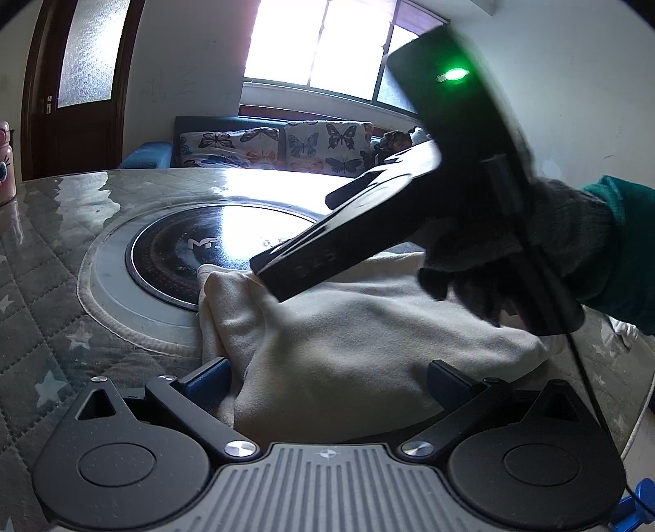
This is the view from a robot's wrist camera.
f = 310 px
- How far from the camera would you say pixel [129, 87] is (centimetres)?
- 125.6cm
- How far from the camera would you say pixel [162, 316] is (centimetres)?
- 18.8cm
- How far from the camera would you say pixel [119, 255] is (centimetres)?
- 23.6cm
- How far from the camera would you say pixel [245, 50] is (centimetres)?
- 145.8cm
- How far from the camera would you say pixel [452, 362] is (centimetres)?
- 15.8cm
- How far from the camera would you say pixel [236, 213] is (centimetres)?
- 36.7cm
